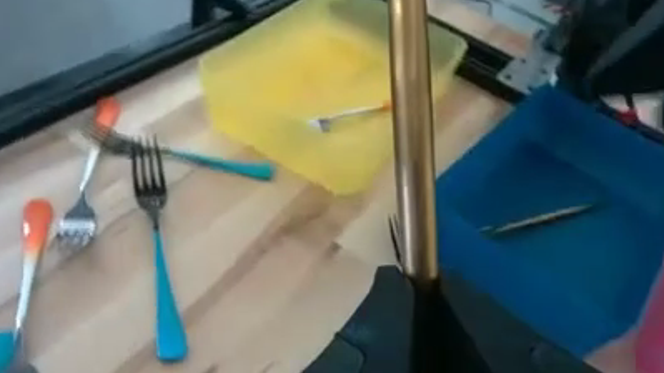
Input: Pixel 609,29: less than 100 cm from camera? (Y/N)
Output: Y
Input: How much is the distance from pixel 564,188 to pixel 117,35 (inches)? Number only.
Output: 77.0
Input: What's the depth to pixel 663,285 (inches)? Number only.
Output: 16.6
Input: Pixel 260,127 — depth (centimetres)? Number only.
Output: 50.7
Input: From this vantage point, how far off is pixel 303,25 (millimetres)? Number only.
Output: 643
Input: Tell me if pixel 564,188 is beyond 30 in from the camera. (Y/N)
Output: N
